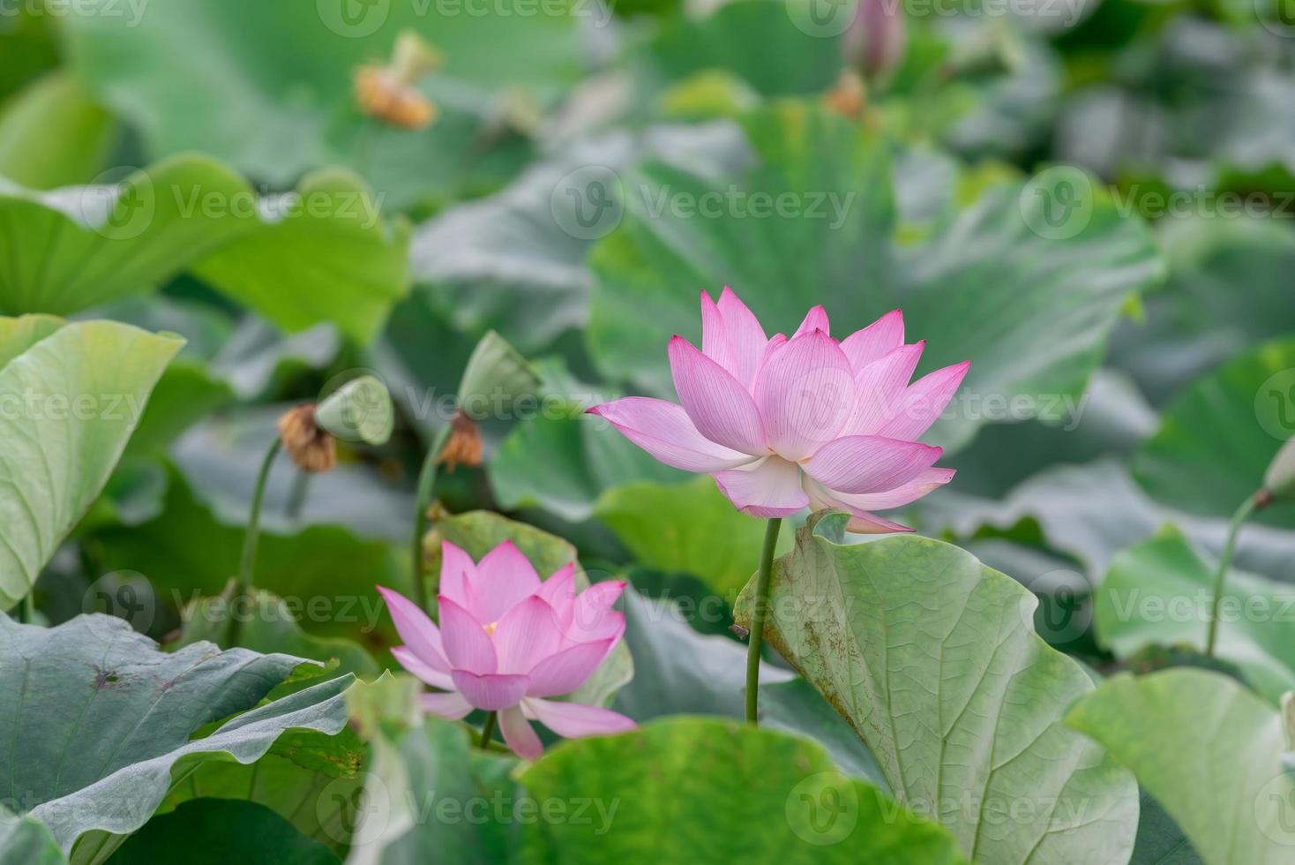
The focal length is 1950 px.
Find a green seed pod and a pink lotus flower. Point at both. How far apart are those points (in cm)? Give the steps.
Green seed pod: at (495, 379), depth ≈ 122.8 cm
Pink lotus flower: at (797, 415), depth ≈ 103.3 cm
Offset in the image plane ≈ 17.6 cm
Depth offset = 122.8 − 103.3 = 19.5 cm
Distance = √(offset in the image plane² + depth offset²) = √(17.6² + 19.5²) = 26.3 cm
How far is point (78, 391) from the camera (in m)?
1.21
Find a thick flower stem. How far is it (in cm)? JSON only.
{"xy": [759, 619], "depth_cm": 106.4}
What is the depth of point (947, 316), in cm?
181.0
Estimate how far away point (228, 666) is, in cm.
112.4
